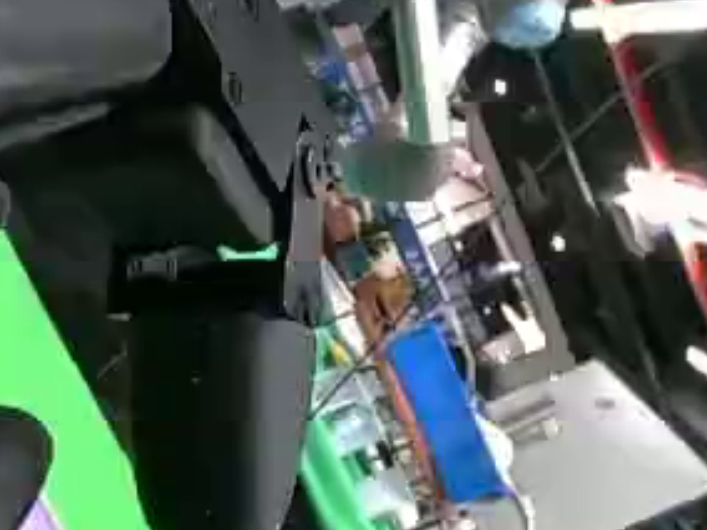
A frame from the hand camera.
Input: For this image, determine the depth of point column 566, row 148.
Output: From the viewpoint of this photo, point column 566, row 148 is 608.4cm away.
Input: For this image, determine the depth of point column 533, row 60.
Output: From the viewpoint of this photo, point column 533, row 60 is 601.9cm away.
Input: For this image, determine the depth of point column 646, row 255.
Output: From the viewpoint of this photo, point column 646, row 255 is 622.9cm away.
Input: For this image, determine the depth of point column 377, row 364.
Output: From the viewpoint of this photo, point column 377, row 364 is 123.6cm away.
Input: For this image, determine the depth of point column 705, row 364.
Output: From the viewpoint of this photo, point column 705, row 364 is 635.0cm away.
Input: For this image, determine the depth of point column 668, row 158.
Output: From the viewpoint of this photo, point column 668, row 158 is 607.2cm away.
